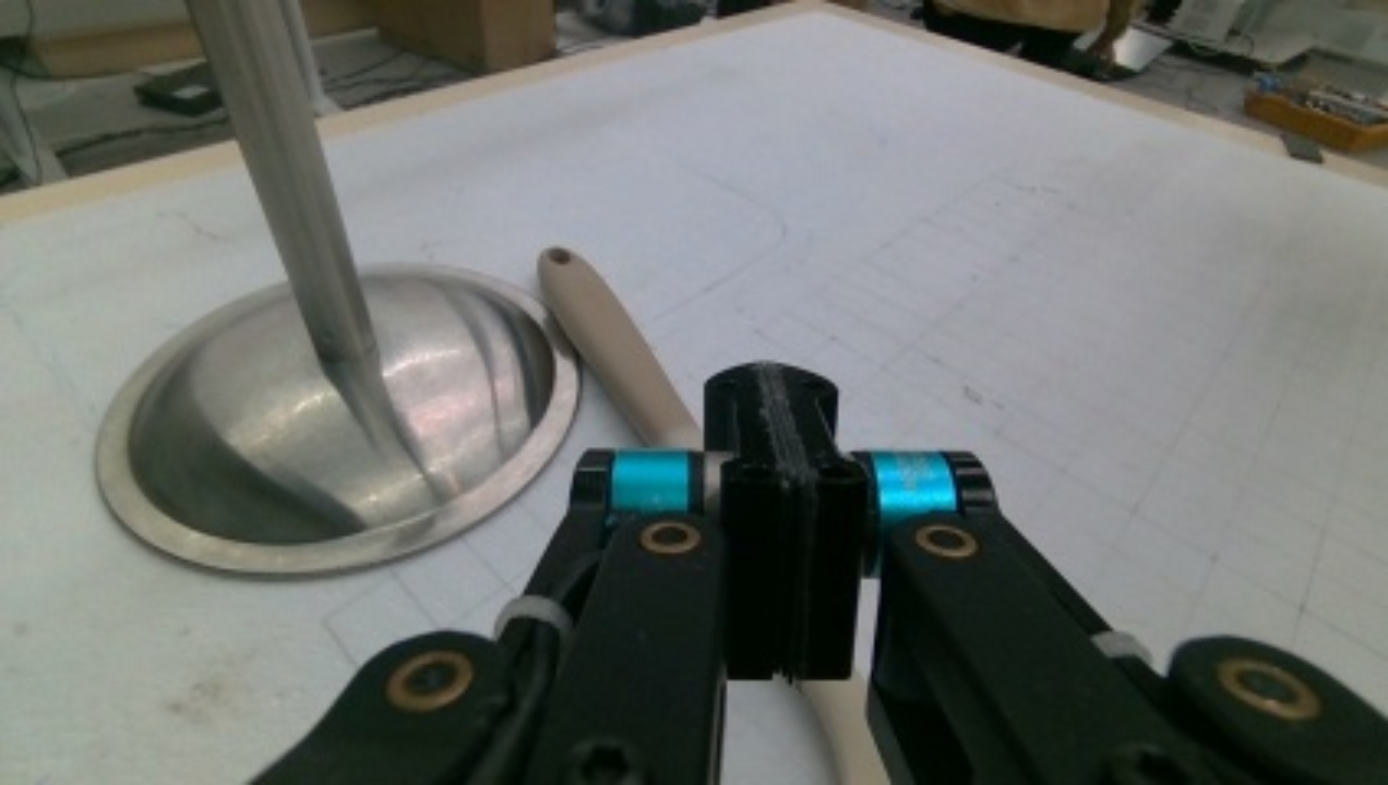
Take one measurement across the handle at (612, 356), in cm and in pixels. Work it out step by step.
Real span ≈ 1.9 cm
Edges: (594, 369), (640, 338)
Span in the image = √((640 − 594)² + (369 − 338)²) = 55 px
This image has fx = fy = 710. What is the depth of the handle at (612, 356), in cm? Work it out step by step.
Distance = focal length × real span / span in the image = 710 × 1.9 / 55 = 24.5 cm
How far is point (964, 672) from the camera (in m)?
0.054
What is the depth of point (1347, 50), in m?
3.186
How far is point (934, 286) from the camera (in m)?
0.316
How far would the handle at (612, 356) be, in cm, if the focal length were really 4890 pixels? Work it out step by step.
Distance = focal length × real span / span in the image = 4890 × 1.9 / 55 = 168.9 cm
